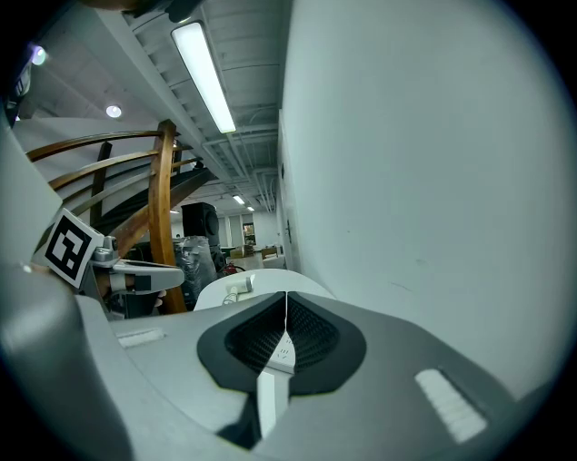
what is distance of point (359, 220) to the camera
28.9 cm
What depth does the camera see the point at (236, 290) at?
56.6 cm
Find the distance between the point at (236, 290) and point (310, 116).
79.1 cm
Determine whether point (368, 116) or point (241, 241) is closer to the camera.
point (368, 116)
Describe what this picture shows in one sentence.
A fisheye view from a gripper with black ribbed fingers around a white object, with a white round-edged surface ahead, a plain white wall on the right, and a wooden staircase railing on the left.
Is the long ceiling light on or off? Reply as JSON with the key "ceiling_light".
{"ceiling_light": "on"}
